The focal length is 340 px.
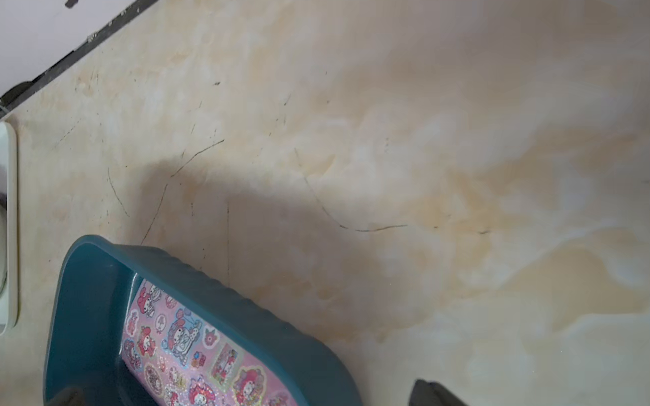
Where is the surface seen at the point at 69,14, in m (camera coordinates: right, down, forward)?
(-0.307, -0.213, 0.353)

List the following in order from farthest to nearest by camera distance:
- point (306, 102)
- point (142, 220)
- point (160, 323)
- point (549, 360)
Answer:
point (142, 220) > point (160, 323) > point (306, 102) > point (549, 360)

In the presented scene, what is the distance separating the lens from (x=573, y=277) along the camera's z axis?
0.157m

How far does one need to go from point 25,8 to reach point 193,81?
280 millimetres

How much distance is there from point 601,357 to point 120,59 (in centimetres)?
40.5

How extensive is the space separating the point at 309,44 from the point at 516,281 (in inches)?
6.46

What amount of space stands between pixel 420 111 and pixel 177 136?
19.2cm

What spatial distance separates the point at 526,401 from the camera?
0.520 ft

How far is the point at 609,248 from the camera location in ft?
0.507

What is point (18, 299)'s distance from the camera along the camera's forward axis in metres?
0.399

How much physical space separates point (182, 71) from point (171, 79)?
1.5 cm

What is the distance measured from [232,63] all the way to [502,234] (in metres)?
0.201

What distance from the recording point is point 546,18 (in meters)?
0.169

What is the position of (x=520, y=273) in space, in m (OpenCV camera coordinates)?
(0.078, 0.028, 0.163)

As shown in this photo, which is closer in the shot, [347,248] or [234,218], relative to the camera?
[347,248]

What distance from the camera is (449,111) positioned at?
18.2 centimetres

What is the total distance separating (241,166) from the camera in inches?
9.37

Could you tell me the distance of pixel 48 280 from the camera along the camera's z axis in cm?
36.0

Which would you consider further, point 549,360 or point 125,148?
point 125,148

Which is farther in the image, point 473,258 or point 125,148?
point 125,148

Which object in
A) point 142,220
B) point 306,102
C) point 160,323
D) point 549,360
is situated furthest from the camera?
point 142,220

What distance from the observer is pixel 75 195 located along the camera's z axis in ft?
1.129

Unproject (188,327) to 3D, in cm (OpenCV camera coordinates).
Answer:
(-11.0, 9.3, 25.0)
